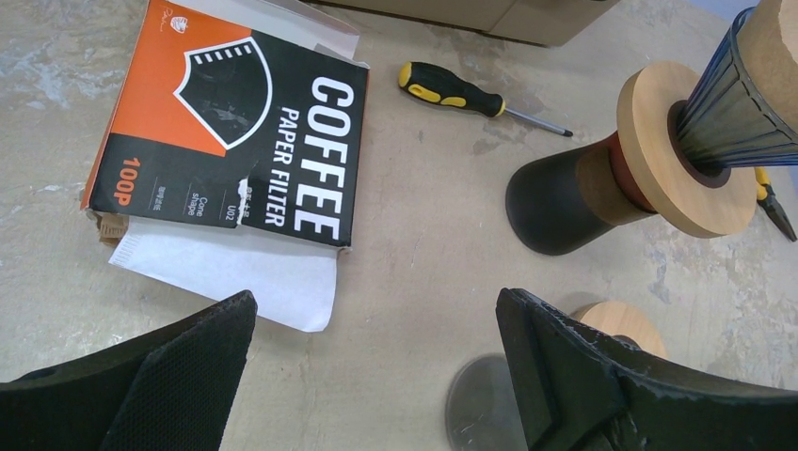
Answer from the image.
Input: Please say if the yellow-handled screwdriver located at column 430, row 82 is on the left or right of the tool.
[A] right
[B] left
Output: A
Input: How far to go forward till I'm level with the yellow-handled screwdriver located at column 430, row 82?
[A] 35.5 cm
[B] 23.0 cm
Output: B
